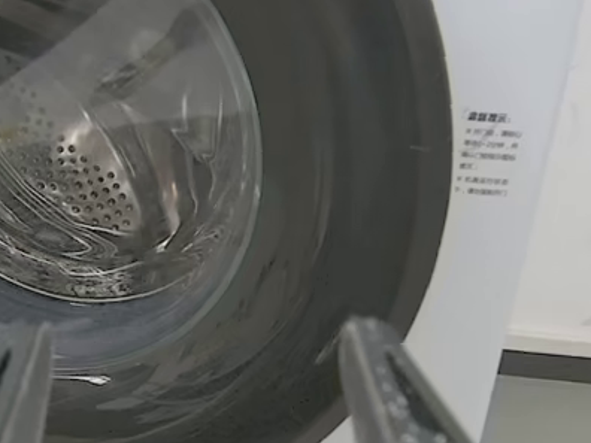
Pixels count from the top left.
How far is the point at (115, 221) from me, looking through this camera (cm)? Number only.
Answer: 48.5
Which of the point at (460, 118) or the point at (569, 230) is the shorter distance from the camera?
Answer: point at (460, 118)
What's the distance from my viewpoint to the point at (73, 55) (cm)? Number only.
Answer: 44.4
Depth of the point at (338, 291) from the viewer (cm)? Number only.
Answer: 40.6
